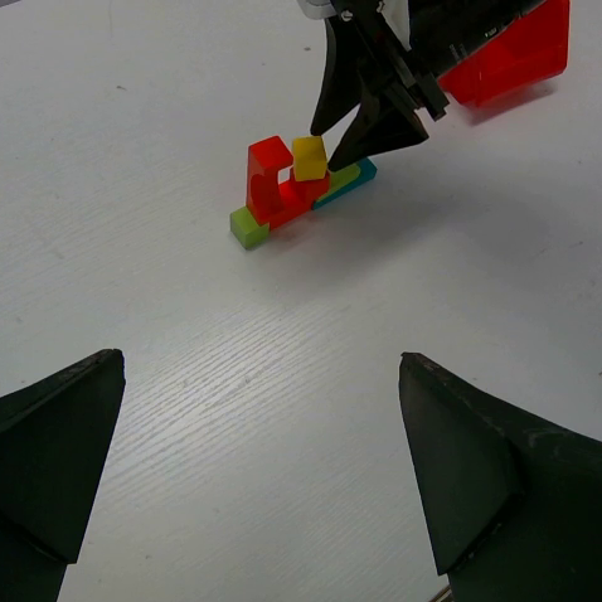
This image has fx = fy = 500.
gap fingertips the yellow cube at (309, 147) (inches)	11.2
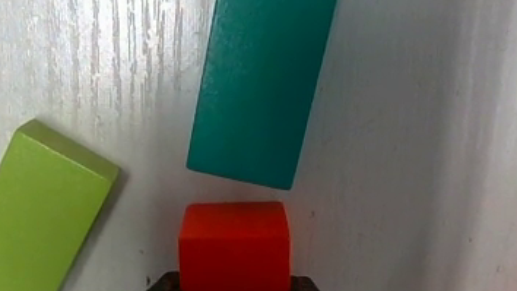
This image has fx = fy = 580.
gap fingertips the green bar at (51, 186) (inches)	2.1
